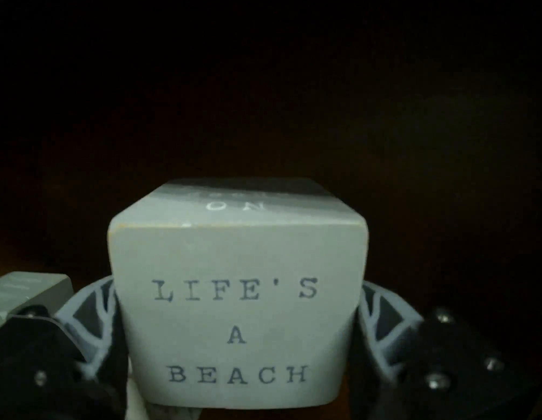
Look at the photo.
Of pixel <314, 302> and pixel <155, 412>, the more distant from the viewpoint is pixel <155, 412>.
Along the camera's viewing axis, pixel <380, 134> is 243 millimetres out.
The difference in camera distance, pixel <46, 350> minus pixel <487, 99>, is -156 millimetres.
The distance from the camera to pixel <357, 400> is 75 millimetres.
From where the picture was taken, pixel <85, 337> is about 62 millimetres away.
